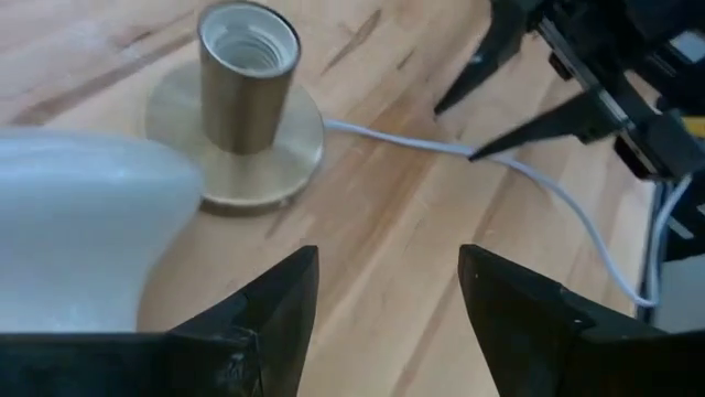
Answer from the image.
Out of the spot at pixel column 184, row 73 and the spot at pixel column 350, row 57, closest to the camera is the spot at pixel column 184, row 73.
Relative to the camera, the spot at pixel column 156, row 81 sits at a depth of 21 cm.
When the spot at pixel column 519, row 57 and the spot at pixel column 208, row 274 are compared by camera distance, the farther is the spot at pixel column 519, row 57.
The estimated depth of the spot at pixel column 60, row 18 from the camera is 20 cm.
The spot at pixel column 555, row 31 lies at roughly 20 cm from the camera.
